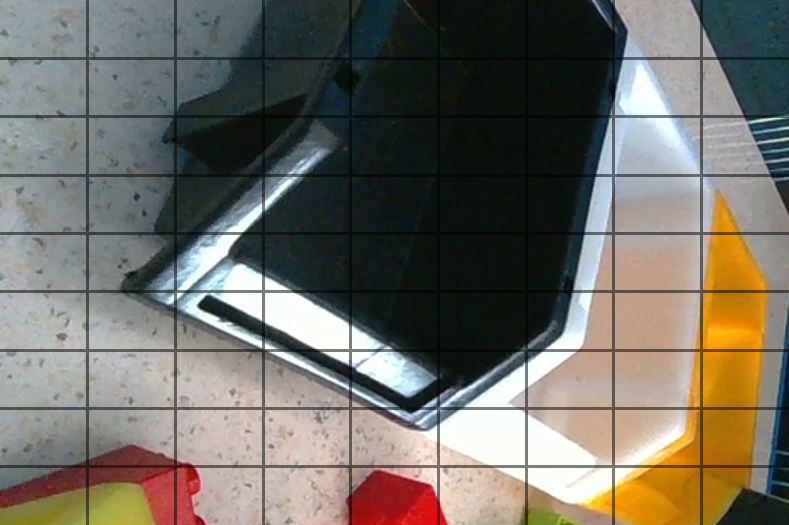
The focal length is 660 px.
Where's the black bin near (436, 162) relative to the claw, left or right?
left
